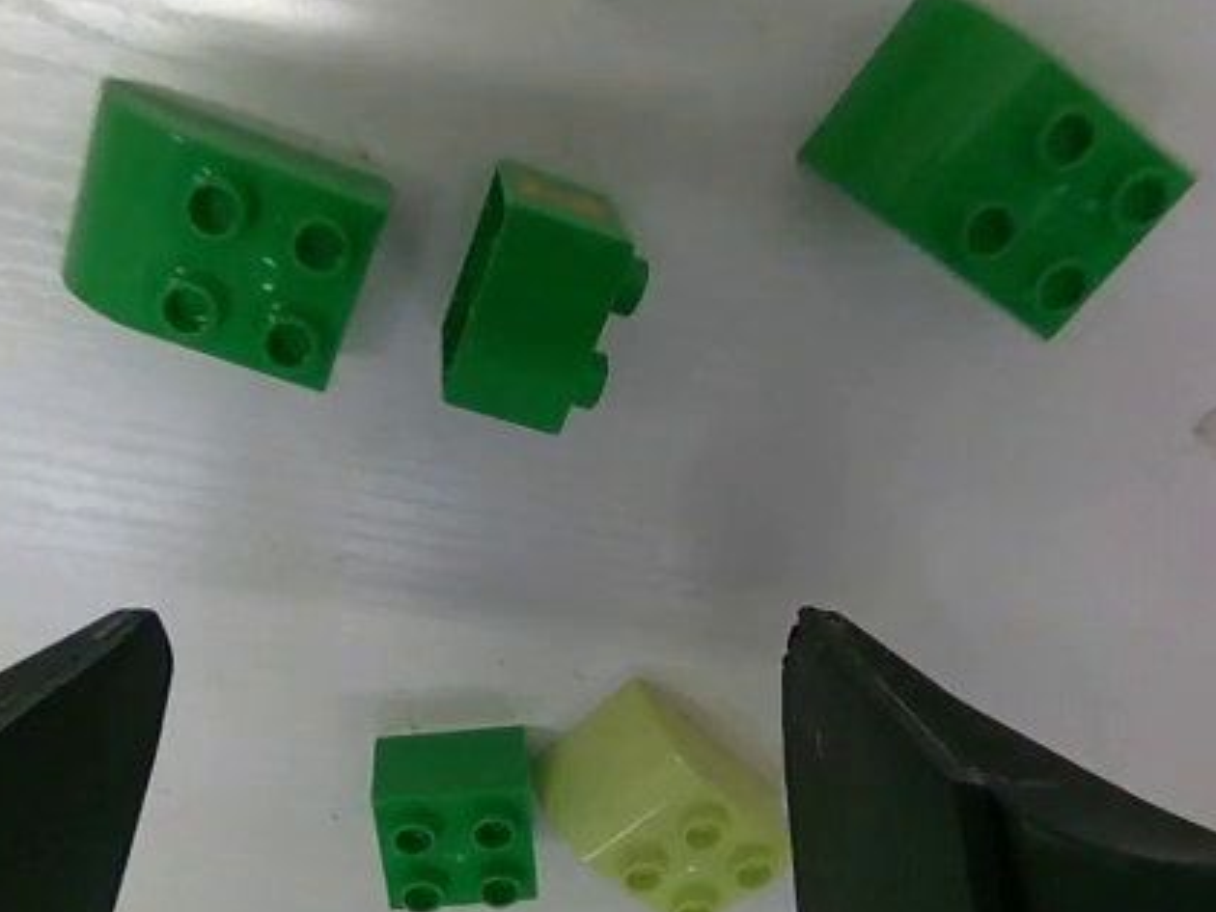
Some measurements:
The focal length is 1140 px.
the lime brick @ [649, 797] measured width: 3.5 centimeters
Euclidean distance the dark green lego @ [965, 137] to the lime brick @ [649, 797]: 13.3 centimeters
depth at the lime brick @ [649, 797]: 22.7 centimeters
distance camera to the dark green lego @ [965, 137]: 16.6 centimeters
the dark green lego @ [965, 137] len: 5.0 centimeters
